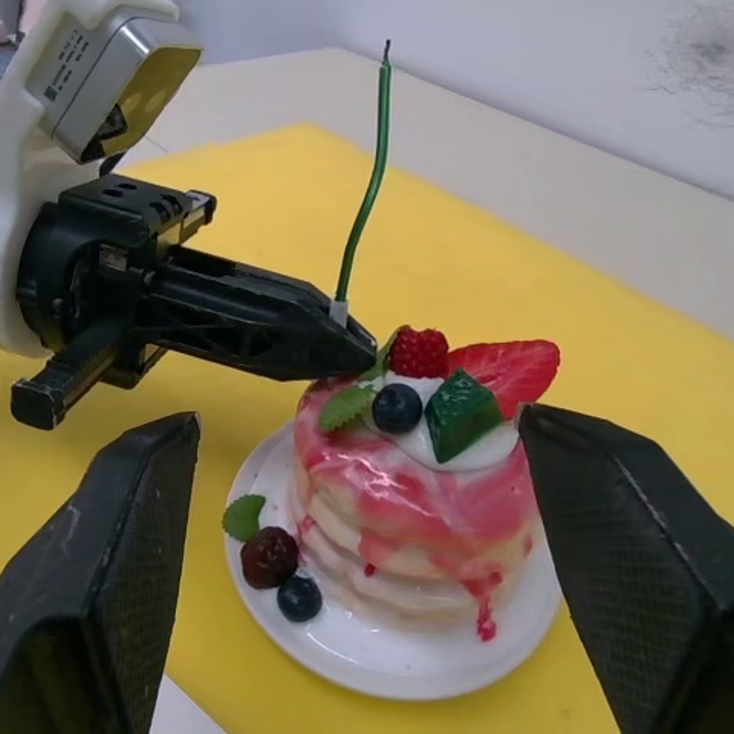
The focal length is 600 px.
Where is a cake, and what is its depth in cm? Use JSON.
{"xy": [413, 511], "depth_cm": 16.4}
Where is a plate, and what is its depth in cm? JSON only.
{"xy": [363, 656], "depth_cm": 18.3}
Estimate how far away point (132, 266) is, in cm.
17.5
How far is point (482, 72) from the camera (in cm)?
66.9
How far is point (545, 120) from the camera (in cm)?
63.9
